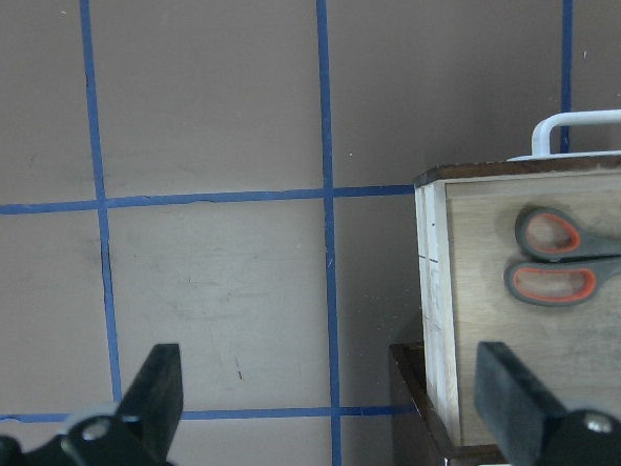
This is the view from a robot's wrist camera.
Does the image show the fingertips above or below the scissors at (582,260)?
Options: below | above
below
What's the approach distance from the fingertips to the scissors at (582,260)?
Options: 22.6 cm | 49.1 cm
22.6 cm
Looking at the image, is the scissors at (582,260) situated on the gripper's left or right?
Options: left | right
right
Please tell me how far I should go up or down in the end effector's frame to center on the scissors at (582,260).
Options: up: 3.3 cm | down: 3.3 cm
down: 3.3 cm
